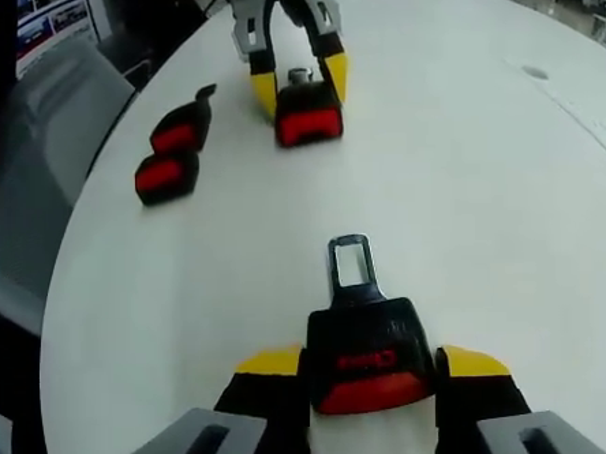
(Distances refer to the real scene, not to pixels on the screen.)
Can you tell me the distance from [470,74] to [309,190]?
0.896ft

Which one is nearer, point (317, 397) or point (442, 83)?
point (317, 397)

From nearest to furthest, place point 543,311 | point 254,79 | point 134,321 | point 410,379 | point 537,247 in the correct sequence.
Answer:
point 410,379 → point 543,311 → point 537,247 → point 134,321 → point 254,79

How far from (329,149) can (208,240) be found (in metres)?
0.119

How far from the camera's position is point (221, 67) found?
1.395 ft

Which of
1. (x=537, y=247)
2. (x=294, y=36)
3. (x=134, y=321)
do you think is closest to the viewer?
(x=537, y=247)

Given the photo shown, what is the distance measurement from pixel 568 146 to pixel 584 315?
0.185m

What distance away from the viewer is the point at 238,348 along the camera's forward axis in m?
0.146

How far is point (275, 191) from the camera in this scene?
21.2cm

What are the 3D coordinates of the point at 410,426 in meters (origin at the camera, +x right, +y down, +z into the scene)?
(0.045, 0.094, 0.105)

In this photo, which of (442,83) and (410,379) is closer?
(410,379)

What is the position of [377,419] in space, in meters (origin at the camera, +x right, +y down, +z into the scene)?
(0.030, 0.091, 0.111)

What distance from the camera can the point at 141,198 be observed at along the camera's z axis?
8.72 inches

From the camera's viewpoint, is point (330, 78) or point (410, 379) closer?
point (410, 379)

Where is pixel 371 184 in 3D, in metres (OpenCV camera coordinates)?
(0.048, -0.030, 0.198)

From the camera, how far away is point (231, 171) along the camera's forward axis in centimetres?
23.7

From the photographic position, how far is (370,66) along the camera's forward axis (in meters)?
0.322

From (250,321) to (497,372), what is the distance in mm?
125

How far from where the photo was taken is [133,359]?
0.151 meters

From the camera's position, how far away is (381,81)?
0.965 ft

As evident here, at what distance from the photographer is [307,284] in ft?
0.531

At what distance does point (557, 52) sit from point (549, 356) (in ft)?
1.931

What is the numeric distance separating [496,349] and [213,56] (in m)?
0.615
